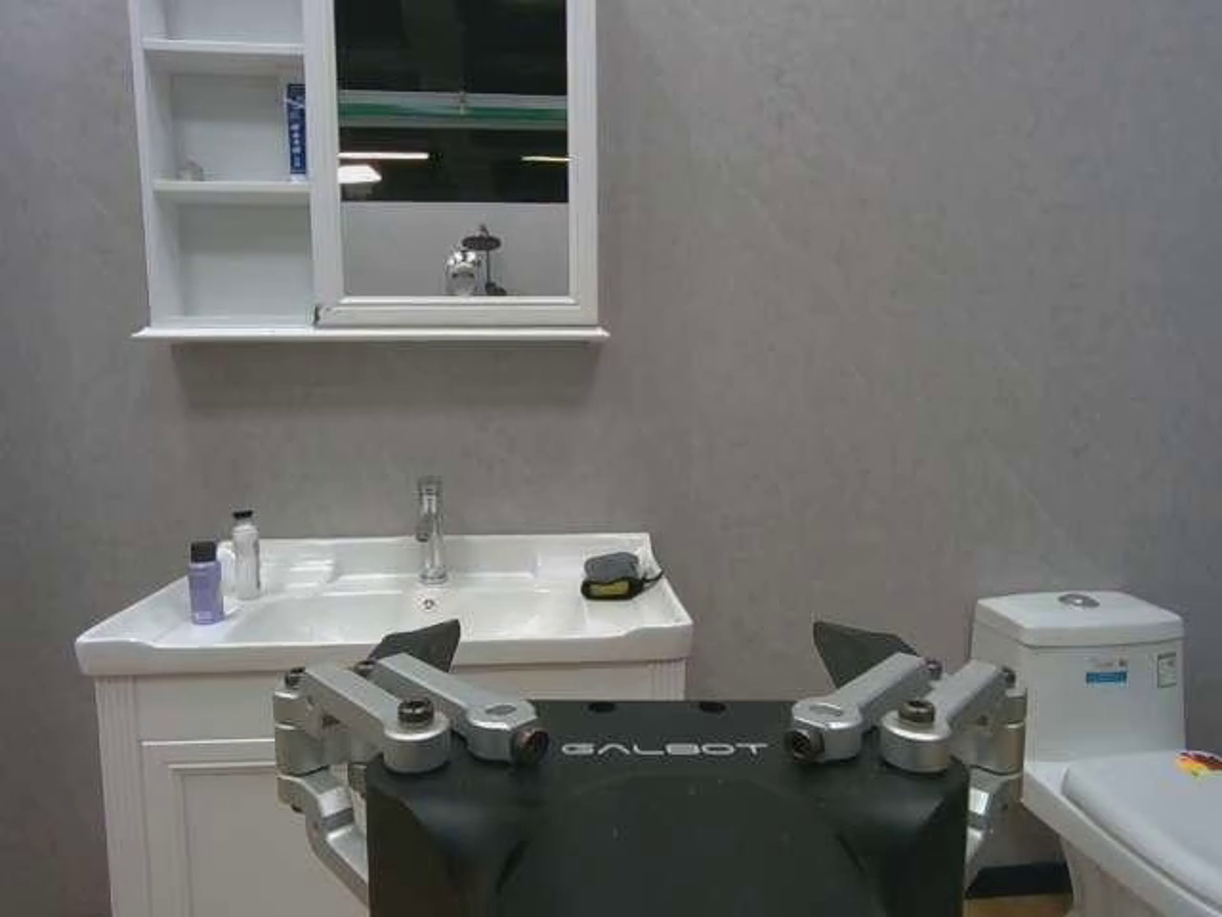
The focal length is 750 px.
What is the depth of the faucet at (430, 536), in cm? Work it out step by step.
Real size ~ 19.7 cm
Edges: (428, 476), (433, 583)
Apparent size = sqrt((433 - 428)**2 + (583 - 476)**2) = 107 px
Depth = focal length * real size / apparent size = 750 * 19.7 / 107 = 138.1 cm
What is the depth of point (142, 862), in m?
0.99
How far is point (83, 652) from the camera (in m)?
0.93
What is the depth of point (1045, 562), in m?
1.53
